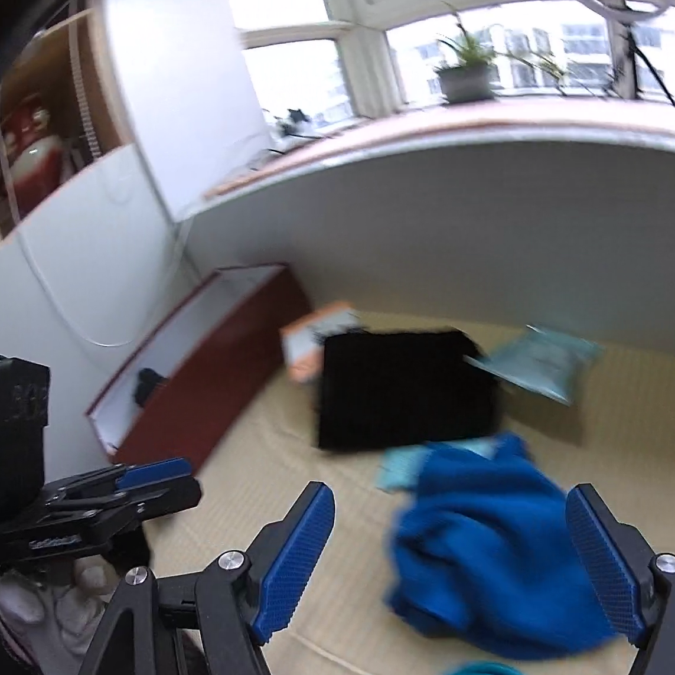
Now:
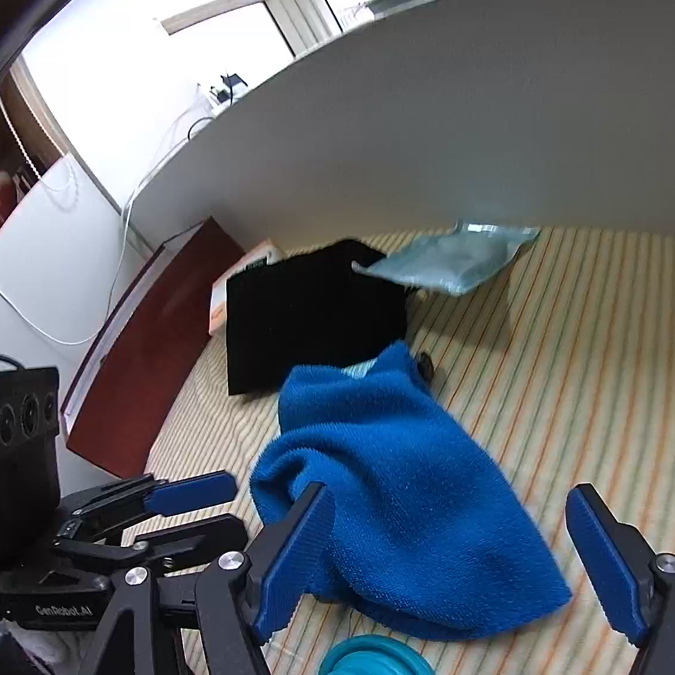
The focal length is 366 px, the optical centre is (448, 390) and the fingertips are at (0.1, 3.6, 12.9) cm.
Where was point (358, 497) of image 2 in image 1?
[502, 550]
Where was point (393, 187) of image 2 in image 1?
[483, 284]
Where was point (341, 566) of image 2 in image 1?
[484, 605]
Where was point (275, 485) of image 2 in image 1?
[415, 541]
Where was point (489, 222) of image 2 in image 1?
[559, 330]
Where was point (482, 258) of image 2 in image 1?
[567, 369]
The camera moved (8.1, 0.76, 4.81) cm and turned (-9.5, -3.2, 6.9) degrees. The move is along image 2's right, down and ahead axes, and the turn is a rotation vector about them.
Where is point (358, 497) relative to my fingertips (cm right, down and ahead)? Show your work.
Same point in image 1: (502, 550)
Lens distortion: small
Without the rotation = (502, 550) rotated by (9.5, 3.2, -6.9) degrees = (534, 475)
Disparity in x = 534 - 358 = 176 px
Pixels from centre = 534 - 448 = 86 px
Depth = (focal length × move right - pixels from centre × move ahead) / disparity = (366 × 8.1 - 86 × 4.81) / 176 = (2964.6 - 413.66) / 176 = 2550.94 / 176 = 14.5 cm
Right of the camera ≈ -3.7 cm
Down from the camera ≈ 4.5 cm
Offset = (right, down, depth) - fingertips = (-3.7, 4.5, 14.5) - (0.1, 3.6, 12.9) = (-3.8, 0.9, 1.6) cm
Between the fingers? maybe
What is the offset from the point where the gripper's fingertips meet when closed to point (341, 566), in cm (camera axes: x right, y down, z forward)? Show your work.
Same point in image 1: (484, 605)
Lens distortion: too large to triangulate
Estimated depth ≈ 12.8 cm
Right of the camera ≈ -4.2 cm
Down from the camera ≈ 6.9 cm
Offset = (right, down, depth) - fingertips = (-4.2, 6.9, 12.8) - (0.1, 3.6, 12.9) = (-4.3, 3.3, -0.1) cm
Between the fingers? no
